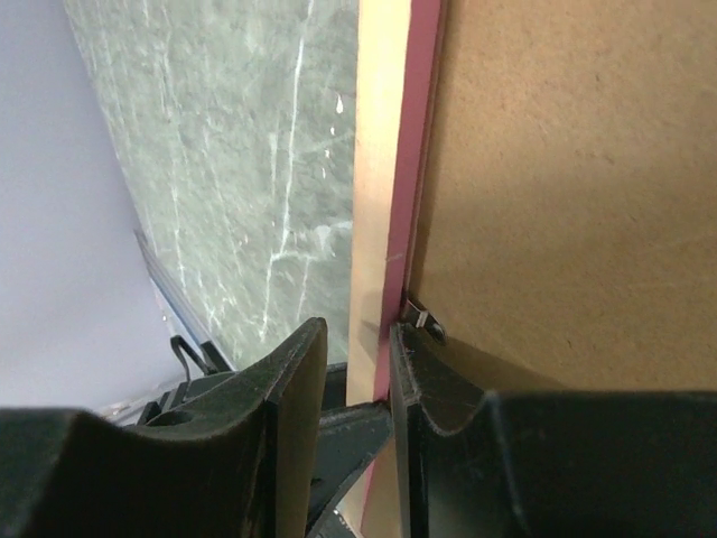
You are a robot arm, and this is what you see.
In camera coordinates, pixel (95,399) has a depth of 725 mm.
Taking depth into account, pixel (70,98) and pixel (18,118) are 49 mm apart.
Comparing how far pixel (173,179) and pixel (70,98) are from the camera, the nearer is pixel (173,179).
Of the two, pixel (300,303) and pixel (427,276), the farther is pixel (300,303).
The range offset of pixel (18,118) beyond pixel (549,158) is 373 mm.
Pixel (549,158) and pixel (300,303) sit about 173 mm from each other.
